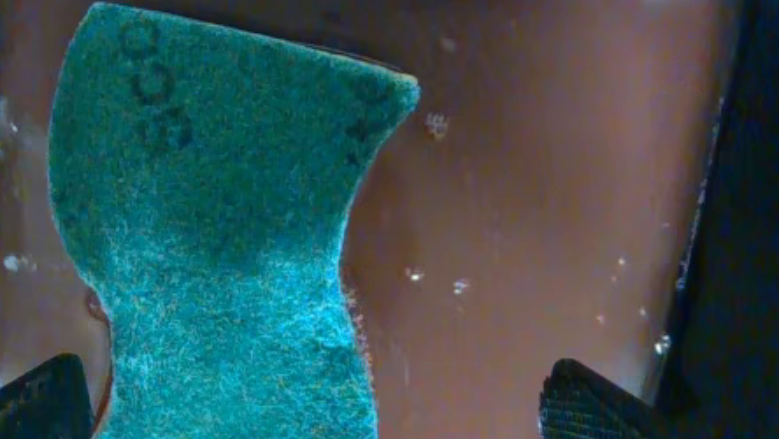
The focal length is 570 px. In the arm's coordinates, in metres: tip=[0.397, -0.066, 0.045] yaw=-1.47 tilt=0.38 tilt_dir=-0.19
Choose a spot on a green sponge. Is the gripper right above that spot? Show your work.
Green sponge: pixel (220, 123)
Where the gripper would land: (300, 340)
Error right in the picture: about -0.016 m
Error up in the picture: about 0.044 m
Picture right, in the arm's axes = (cos(yaw), sin(yaw)) = (cos(-1.47), sin(-1.47)) = (0.101, -0.995)
Picture up, in the arm's axes = (-sin(yaw), cos(yaw)) = (0.995, 0.101)
Move = error right * picture right + error up * picture up = -0.016 * (0.101, -0.995) + 0.044 * (0.995, 0.101) = (0.042, 0.020) m
Goal = tip + move = (0.397, -0.066) + (0.042, 0.020) = (0.439, -0.046) m
Length of the move = sqrt(0.042^2 + 0.020^2) = 0.047 m
Lined up (within 0.02 m)? 0.047 >= 0.02, so no
